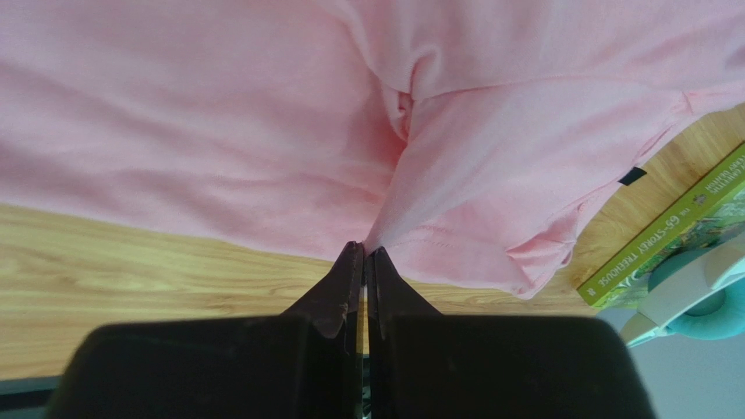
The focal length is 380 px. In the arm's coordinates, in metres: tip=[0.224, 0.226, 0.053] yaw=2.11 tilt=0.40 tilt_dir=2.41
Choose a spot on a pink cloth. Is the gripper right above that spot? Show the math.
Pink cloth: at (293, 127)
Where the gripper would land: (334, 190)
Error right in the picture ≈ -0.014 m
Error up in the picture ≈ 0.037 m
Picture right, in the arm's axes = (cos(yaw), sin(yaw)) = (cos(2.11), sin(2.11)) = (-0.513, 0.858)
Picture up, in the arm's axes = (-sin(yaw), cos(yaw)) = (-0.858, -0.513)
Move = error right × picture right + error up × picture up = -0.014 × (-0.513, 0.858) + 0.037 × (-0.858, -0.513) = (-0.025, -0.031) m
Goal = tip + move = (0.224, 0.226) + (-0.025, -0.031) = (0.199, 0.195) m
Length of the move = √((-0.025)² + (-0.031)²) = 0.040 m
Lined up (within 0.02 m)? 0.040 ≥ 0.02, so no
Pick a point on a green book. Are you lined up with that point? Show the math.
Green book: at (702, 220)
Where the gripper would land: (334, 190)
Error right in the picture ≈ 0.324 m
Error up in the picture ≈ -0.126 m
Picture right, in the arm's axes = (cos(yaw), sin(yaw)) = (cos(2.11), sin(2.11)) = (-0.513, 0.858)
Picture up, in the arm's axes = (-sin(yaw), cos(yaw)) = (-0.858, -0.513)
Move = error right × picture right + error up × picture up = 0.324 × (-0.513, 0.858) + (-0.126) × (-0.858, -0.513) = (-0.058, 0.343) m
Goal = tip + move = (0.224, 0.226) + (-0.058, 0.343) = (0.166, 0.569) m
Length of the move = √((-0.058)² + 0.343²) = 0.348 m
Lined up (within 0.02 m)? 0.348 ≥ 0.02, so no
